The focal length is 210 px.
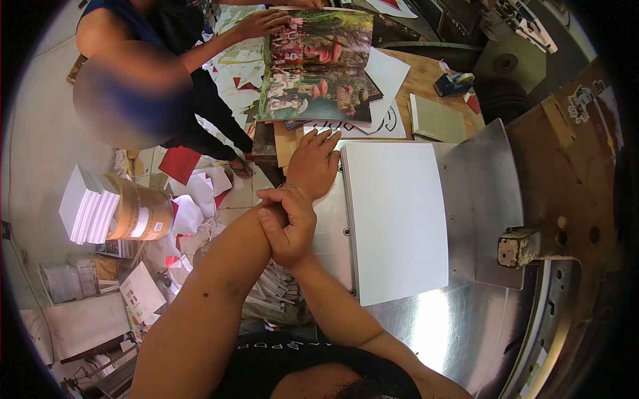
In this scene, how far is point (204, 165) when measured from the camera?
1173mm

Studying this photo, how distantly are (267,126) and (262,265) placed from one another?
0.410m

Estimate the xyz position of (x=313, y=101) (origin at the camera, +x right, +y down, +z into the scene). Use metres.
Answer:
(-0.001, -0.257, 0.492)

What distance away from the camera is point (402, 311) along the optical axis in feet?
1.232

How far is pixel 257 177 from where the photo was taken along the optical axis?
1210mm

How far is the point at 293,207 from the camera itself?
0.961 feet

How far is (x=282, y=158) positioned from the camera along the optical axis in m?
0.517

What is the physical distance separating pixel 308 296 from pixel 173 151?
54.39 inches

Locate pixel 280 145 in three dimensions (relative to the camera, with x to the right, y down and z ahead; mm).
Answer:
(-86, -141, 523)

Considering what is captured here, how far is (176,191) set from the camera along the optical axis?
3.721ft

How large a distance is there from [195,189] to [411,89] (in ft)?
4.119

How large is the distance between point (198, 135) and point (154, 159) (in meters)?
0.738

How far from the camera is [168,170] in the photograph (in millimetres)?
1152

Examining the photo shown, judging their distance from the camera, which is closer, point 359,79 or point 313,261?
point 313,261

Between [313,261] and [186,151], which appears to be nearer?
[313,261]

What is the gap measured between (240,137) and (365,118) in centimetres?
74.9

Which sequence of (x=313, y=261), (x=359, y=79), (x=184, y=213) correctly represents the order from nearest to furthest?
(x=313, y=261), (x=359, y=79), (x=184, y=213)

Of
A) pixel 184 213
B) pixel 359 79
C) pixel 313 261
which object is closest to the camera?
pixel 313 261

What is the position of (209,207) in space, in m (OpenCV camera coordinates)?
(-0.630, 0.043, 1.131)

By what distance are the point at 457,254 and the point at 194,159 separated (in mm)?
1453

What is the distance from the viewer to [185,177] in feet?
3.804

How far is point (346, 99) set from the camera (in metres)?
0.495

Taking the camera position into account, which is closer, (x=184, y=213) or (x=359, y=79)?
(x=359, y=79)
